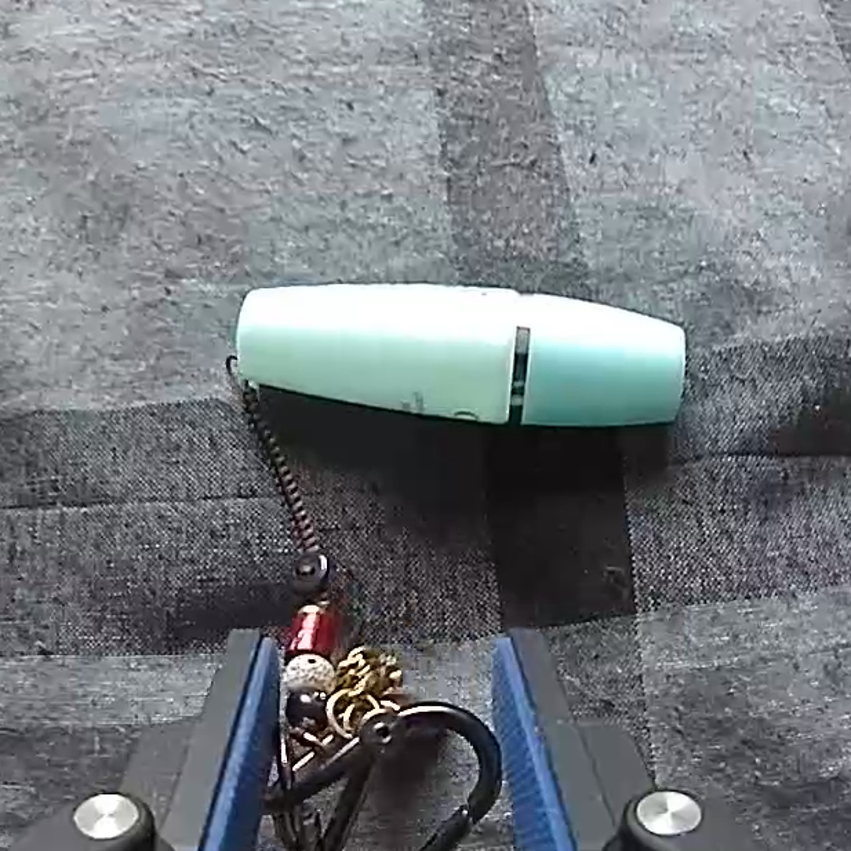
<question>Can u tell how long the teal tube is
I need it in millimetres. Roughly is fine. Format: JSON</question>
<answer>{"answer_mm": 89}</answer>
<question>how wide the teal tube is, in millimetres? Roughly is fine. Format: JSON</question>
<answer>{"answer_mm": 26}</answer>
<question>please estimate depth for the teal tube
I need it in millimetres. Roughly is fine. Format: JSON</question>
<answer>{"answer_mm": 158}</answer>
